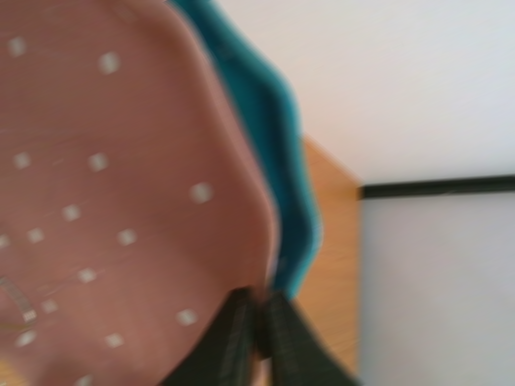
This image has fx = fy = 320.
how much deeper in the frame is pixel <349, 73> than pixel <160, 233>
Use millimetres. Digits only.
253
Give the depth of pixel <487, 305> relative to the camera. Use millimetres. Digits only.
643
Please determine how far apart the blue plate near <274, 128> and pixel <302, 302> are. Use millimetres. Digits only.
462
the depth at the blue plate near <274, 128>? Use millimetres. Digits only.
110
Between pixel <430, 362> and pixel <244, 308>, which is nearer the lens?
pixel <244, 308>
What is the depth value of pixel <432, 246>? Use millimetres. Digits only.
725
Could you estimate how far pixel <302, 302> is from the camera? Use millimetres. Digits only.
519
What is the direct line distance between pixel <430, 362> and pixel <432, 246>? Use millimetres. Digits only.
251
